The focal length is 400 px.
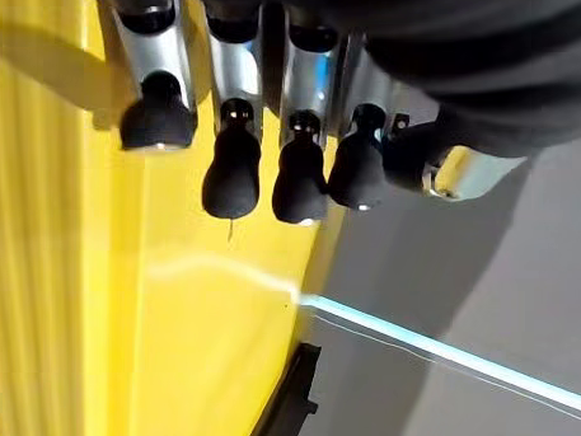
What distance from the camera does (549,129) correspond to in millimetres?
67

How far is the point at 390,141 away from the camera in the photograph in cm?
11.8

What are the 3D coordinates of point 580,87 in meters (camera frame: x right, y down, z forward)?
(0.042, -0.019, 0.057)

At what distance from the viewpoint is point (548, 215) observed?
0.625 m

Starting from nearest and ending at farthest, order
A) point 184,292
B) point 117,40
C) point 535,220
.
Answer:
point 117,40 → point 184,292 → point 535,220

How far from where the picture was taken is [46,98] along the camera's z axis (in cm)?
9.7

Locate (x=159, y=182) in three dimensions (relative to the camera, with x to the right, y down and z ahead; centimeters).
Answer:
(-4.1, -1.1, 12.6)

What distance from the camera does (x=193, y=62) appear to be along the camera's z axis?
12.0cm

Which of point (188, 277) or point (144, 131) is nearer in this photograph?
point (144, 131)

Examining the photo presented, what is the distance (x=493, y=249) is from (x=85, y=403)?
2.193 feet

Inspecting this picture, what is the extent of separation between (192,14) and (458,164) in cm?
8.1

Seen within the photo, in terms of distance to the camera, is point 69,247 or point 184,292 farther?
point 184,292

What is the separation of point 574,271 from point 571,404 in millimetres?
243

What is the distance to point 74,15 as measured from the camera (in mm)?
89

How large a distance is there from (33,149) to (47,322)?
0.055m

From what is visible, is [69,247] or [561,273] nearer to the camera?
[69,247]

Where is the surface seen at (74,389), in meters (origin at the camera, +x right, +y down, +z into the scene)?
(-0.071, 0.057, 0.134)

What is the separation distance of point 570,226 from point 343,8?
0.708 m

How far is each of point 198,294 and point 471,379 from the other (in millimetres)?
705

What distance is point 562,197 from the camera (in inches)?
24.15

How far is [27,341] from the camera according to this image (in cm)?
13.0

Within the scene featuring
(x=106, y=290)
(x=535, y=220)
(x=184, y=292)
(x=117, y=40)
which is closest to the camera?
(x=117, y=40)

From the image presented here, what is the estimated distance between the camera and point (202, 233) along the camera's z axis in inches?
6.59
